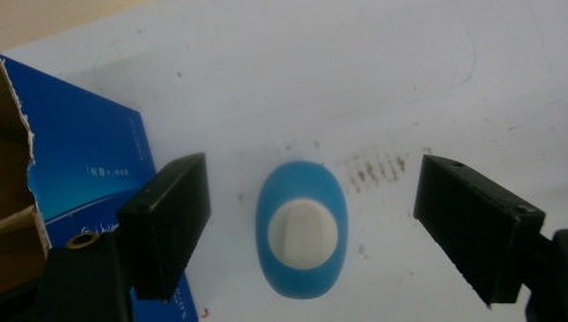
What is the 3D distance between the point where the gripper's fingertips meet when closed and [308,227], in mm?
29

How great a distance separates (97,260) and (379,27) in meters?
0.345

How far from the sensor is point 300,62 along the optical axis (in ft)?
1.067

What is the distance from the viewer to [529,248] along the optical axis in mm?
68

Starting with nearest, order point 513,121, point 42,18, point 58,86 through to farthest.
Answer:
point 58,86
point 513,121
point 42,18

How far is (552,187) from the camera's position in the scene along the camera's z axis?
0.312 metres

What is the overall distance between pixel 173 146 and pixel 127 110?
0.193 feet

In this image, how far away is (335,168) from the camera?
321mm

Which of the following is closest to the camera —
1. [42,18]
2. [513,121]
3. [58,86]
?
[58,86]

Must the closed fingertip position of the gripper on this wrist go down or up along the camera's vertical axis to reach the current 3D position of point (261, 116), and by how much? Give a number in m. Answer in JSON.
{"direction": "up", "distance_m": 0.058}

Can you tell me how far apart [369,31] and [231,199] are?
24.2 centimetres

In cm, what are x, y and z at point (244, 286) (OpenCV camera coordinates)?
(-4.4, 13.9, 32.2)

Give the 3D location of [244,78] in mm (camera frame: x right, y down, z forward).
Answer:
(-45, -93, 327)

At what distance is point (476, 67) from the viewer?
31.9 centimetres

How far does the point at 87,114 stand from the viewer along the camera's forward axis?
234 mm

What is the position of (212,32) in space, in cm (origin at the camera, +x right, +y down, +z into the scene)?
(-8.2, -14.6, 32.9)

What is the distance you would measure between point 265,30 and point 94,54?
20.0cm

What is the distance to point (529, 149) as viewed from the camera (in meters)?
0.314

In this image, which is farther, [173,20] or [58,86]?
[173,20]

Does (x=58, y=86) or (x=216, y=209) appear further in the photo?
(x=216, y=209)

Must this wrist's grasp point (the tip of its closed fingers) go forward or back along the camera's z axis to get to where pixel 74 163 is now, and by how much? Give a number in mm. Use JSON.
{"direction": "forward", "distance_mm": 89}

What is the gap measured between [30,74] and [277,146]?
21.3cm

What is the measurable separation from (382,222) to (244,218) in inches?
5.98

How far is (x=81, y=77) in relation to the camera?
333 millimetres

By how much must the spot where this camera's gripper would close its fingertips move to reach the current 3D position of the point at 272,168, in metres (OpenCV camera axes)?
(-0.023, 0.000, 0.210)

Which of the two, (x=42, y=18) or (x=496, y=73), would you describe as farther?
(x=42, y=18)

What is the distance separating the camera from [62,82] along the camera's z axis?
0.215 meters
